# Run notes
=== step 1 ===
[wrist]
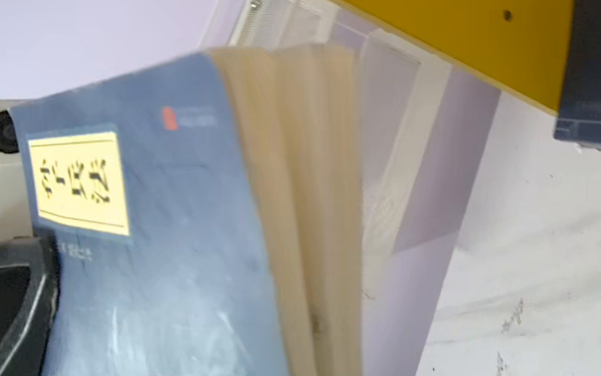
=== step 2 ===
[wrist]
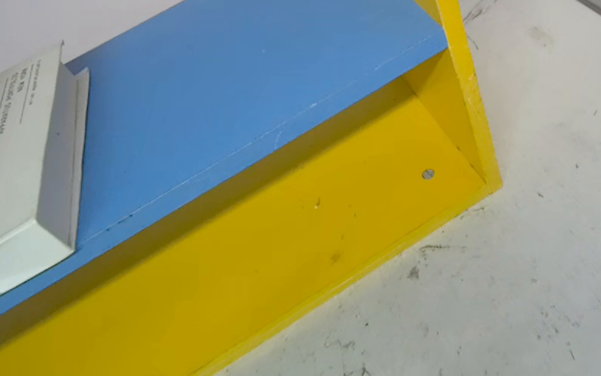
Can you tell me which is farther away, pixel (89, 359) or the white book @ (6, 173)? Pixel (89, 359).
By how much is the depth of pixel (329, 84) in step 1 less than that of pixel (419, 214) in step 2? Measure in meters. 0.248 m.
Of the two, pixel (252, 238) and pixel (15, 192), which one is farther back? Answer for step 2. Pixel (252, 238).
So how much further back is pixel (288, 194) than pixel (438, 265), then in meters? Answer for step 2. 0.085 m.
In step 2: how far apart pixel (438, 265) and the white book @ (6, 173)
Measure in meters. 0.253 m.
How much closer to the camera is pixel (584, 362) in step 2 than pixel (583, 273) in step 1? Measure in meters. 0.228 m.
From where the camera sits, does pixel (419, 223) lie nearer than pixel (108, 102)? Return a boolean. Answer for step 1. False
